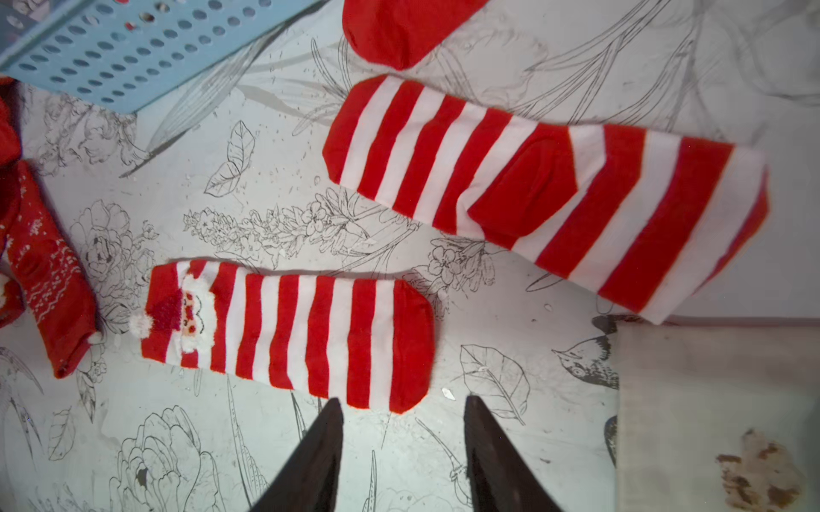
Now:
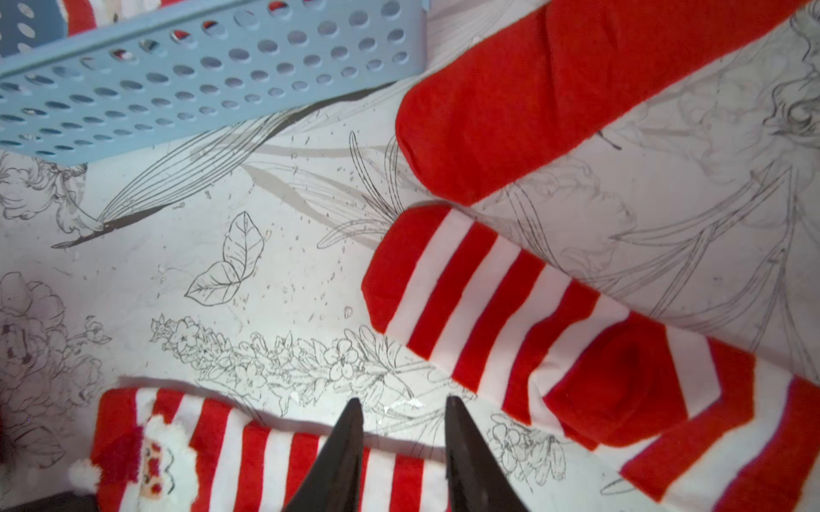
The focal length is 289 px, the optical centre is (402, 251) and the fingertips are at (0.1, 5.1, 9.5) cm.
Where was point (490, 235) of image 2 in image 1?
[418, 88]
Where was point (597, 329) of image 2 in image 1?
[513, 146]
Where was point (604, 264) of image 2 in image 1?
[521, 94]
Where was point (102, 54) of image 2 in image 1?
out of view
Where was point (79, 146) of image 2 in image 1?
[127, 91]
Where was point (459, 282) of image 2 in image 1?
[394, 131]
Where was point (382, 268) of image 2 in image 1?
[334, 133]
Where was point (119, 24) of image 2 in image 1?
out of view
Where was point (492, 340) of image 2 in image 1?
[427, 172]
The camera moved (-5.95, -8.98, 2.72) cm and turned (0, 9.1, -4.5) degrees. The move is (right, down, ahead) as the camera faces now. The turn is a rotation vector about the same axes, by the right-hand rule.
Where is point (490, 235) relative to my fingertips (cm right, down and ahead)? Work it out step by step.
Same point in image 1: (418, 88)
Lens distortion: small, but non-square pixels can throw off triangulation
Depth by eye: about 15.8 cm
Right of the camera = (x - centre x) * depth / focal length = (490 - 402) * 15.8 / 289 = 4.8 cm
Down from the camera = (y - centre y) * depth / focal length = (235 - 251) * 15.8 / 289 = -0.9 cm
Offset = (right, down, depth) - fingertips = (4.8, -0.9, 15.8) - (0.1, 5.1, 9.5) = (4.7, -6.0, 6.3) cm
Between the fingers? no
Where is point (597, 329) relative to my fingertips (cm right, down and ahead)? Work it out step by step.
Same point in image 1: (513, 146)
Lens distortion: small
With the camera's turn undone = (513, 146) rotated by (0, -9.1, 4.5) degrees = (470, 158)
Parallax in y = 158 - 329 = -171 px
Pixels from centre = 158 - 251 = -93 px
Depth = (focal length * move down - pixels from centre * move ahead) / parallax = (289 * (-8.98) - (-93) * 2.72) / (-171) = (-2595.22 - (-252.96)) / (-171) = -2342.26 / (-171) = 13.7 cm
Right of the camera: about 9.3 cm
Down from the camera: about 3.5 cm
Offset = (right, down, depth) - fingertips = (9.3, 3.5, 13.7) - (0.1, 5.1, 9.5) = (9.2, -1.6, 4.2) cm
Between the fingers? no
